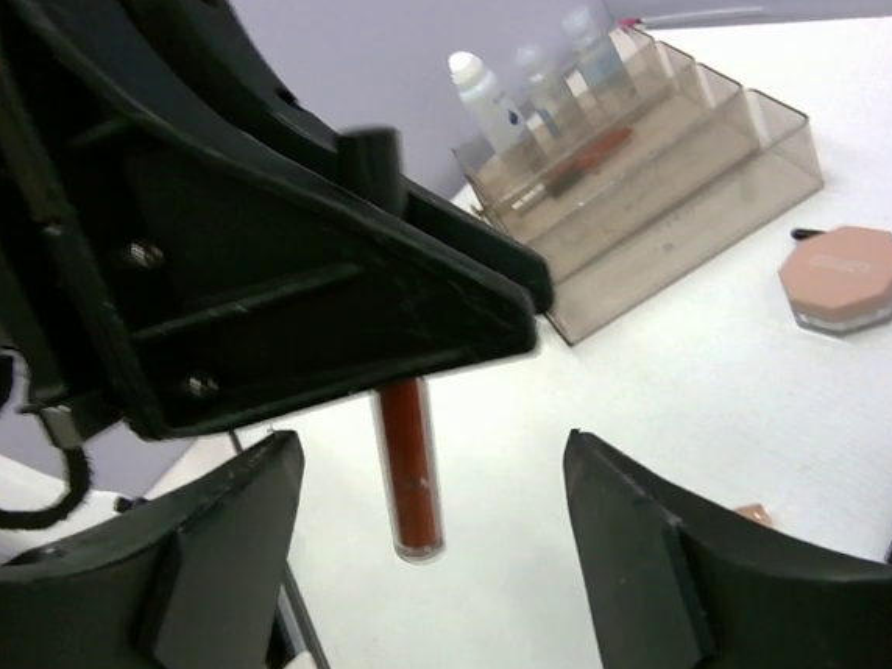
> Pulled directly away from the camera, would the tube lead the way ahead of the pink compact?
no
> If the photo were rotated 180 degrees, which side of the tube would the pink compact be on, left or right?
left
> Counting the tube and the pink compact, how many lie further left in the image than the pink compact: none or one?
one
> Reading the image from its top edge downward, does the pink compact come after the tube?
no
